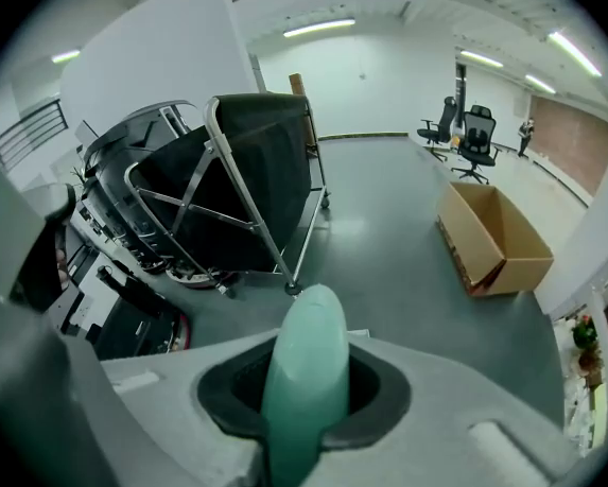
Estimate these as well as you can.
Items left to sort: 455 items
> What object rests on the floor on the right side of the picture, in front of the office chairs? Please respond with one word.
Box
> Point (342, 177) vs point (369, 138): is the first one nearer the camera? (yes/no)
Yes
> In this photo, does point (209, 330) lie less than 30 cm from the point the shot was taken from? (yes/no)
No
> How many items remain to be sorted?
455 items
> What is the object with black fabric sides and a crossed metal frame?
A folding cart
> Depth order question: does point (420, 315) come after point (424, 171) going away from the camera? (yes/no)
No
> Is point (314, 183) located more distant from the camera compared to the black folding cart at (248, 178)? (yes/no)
Yes
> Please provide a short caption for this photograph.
Wide-angle robot view of an indoor workspace
